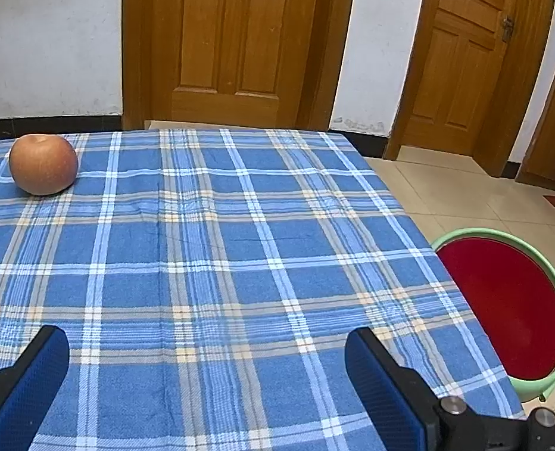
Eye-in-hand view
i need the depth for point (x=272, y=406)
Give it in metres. The depth is 0.213 m.
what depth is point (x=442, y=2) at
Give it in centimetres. 158.9 cm or so.
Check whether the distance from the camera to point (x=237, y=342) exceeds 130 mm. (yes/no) yes
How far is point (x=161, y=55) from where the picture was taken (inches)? About 62.1 in.
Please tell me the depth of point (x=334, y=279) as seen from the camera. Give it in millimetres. About 316 mm from the camera.
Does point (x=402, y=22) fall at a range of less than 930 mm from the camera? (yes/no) no
